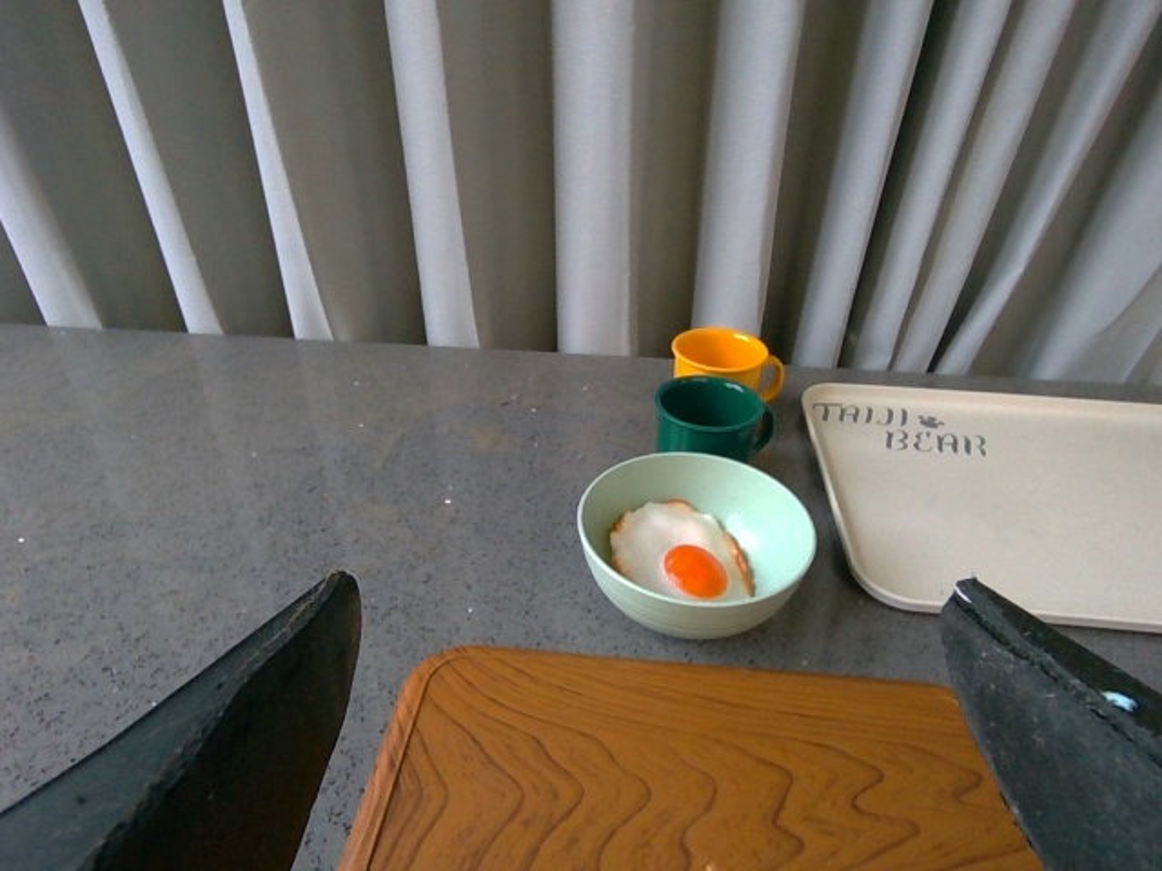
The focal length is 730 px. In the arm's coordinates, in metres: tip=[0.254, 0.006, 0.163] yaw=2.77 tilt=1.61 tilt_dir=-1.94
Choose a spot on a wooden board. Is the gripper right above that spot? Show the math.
Wooden board: at (690, 764)
Spot straight below the gripper: below the picture
Gap right in the picture ≈ 0.046 m
Gap up in the picture ≈ 0.135 m
Picture right, in the arm's axes = (cos(yaw), sin(yaw)) = (cos(2.77), sin(2.77)) = (-0.932, 0.363)
Picture up, in the arm's axes = (-sin(yaw), cos(yaw)) = (-0.363, -0.932)
Move = gap right × picture right + gap up × picture up = 0.046 × (-0.932, 0.363) + 0.135 × (-0.363, -0.932) = (-0.092, -0.109) m
New position = tip + move = (0.254, 0.006) + (-0.092, -0.109) = (0.162, -0.103) m
Length of the move = √((-0.092)² + (-0.109)²) = 0.143 m
Lined up (within 0.02 m)? 0.143 ≥ 0.02, so no
